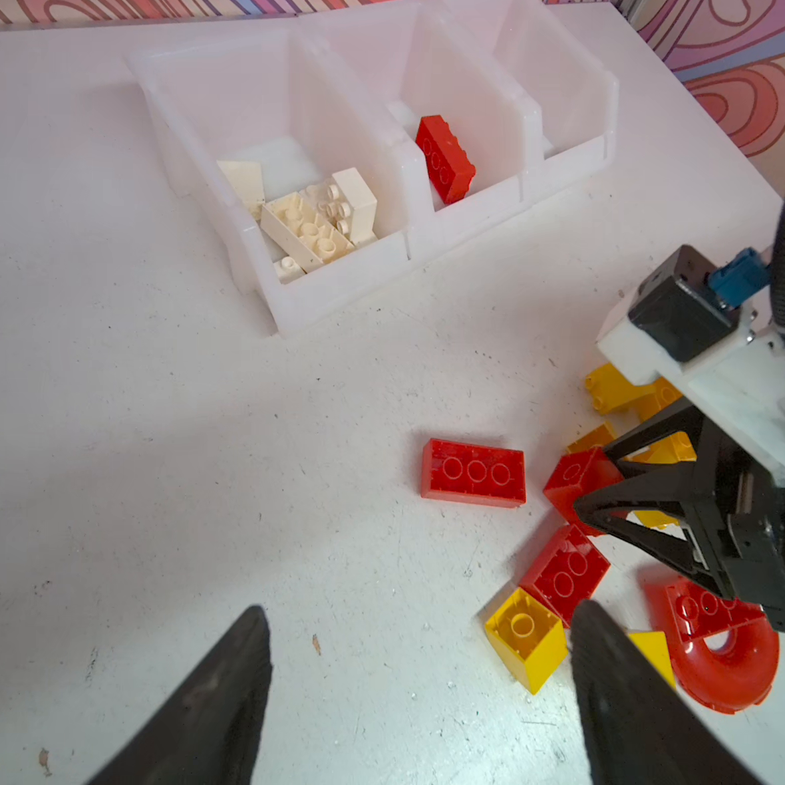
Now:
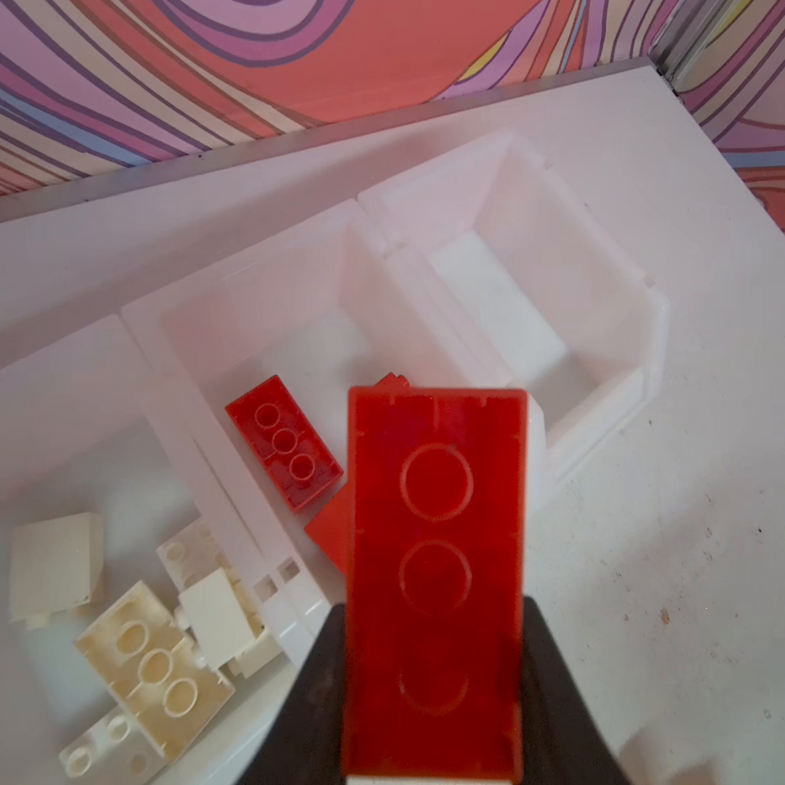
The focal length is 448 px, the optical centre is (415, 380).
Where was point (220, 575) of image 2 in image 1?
[354, 170]
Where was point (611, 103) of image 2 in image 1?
[581, 19]
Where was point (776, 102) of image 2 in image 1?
[699, 28]
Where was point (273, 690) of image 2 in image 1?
[382, 249]
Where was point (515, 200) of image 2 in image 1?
[518, 35]
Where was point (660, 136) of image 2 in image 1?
[616, 42]
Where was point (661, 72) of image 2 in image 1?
[621, 12]
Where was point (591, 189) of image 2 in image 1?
hidden
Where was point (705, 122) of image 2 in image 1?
[655, 48]
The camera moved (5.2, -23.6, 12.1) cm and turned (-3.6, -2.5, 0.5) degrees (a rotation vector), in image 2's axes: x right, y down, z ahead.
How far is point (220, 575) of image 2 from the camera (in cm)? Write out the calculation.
Same point in image 1: (354, 170)
Lens distortion: small, but non-square pixels can throw off triangulation
Depth by eye ≈ 18.8 cm
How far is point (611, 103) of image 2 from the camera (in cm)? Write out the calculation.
Same point in image 1: (581, 19)
Lens distortion: small, but non-square pixels can throw off triangulation
Depth by eye ≈ 43.6 cm
